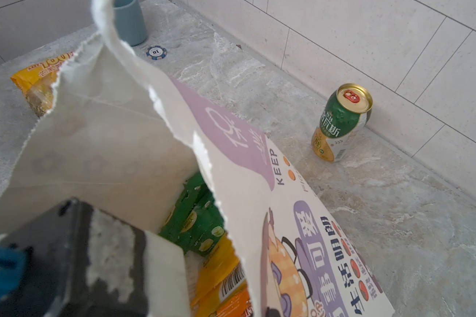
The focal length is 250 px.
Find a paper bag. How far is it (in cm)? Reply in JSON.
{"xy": [317, 278], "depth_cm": 15.5}
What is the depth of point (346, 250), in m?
0.209
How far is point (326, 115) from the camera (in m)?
0.373
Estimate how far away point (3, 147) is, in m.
0.381
